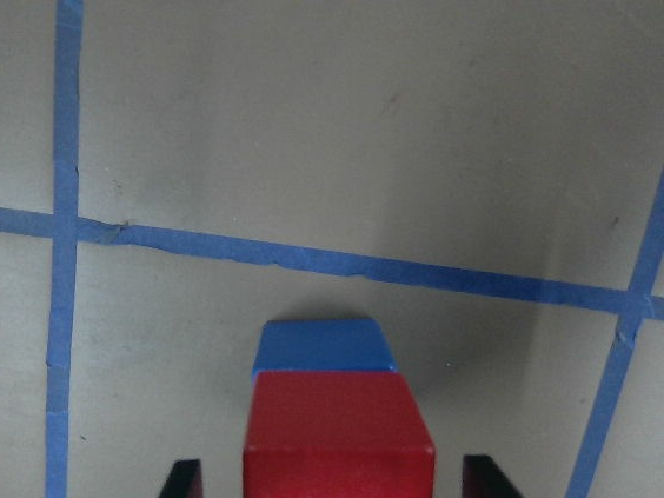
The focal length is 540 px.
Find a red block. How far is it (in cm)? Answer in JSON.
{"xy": [340, 471], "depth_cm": 13.8}
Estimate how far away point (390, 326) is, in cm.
23.1
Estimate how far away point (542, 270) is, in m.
0.224
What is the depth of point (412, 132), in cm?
21.1
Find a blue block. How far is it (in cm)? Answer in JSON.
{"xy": [323, 347], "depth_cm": 20.1}
